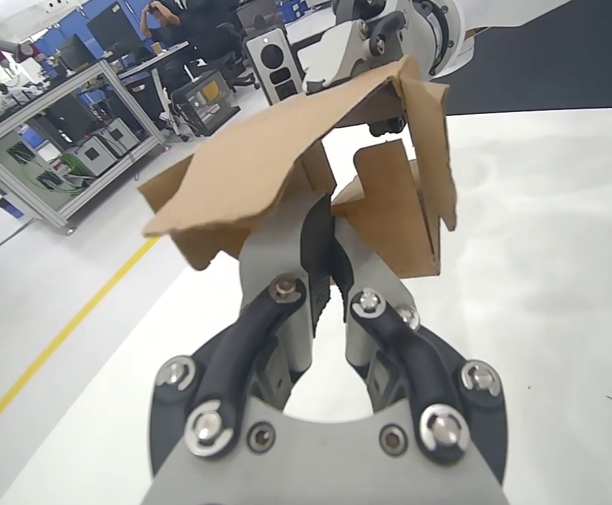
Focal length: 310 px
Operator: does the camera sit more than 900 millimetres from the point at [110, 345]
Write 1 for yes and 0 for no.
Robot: 1
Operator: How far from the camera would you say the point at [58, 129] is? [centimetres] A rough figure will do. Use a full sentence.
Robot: The camera is separated from the point at [58, 129] by 272 centimetres.
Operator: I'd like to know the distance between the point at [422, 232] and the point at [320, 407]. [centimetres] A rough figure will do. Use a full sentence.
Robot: The segment joining the point at [422, 232] and the point at [320, 407] has a length of 24 centimetres.
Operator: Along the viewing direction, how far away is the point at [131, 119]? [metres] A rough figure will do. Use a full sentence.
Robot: The distance between the lens and the point at [131, 119] is 2.83 metres.
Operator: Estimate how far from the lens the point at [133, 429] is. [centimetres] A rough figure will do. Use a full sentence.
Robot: From the viewpoint of this photo, the point at [133, 429] is 38 centimetres away.
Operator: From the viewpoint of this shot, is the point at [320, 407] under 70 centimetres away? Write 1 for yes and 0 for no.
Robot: 1
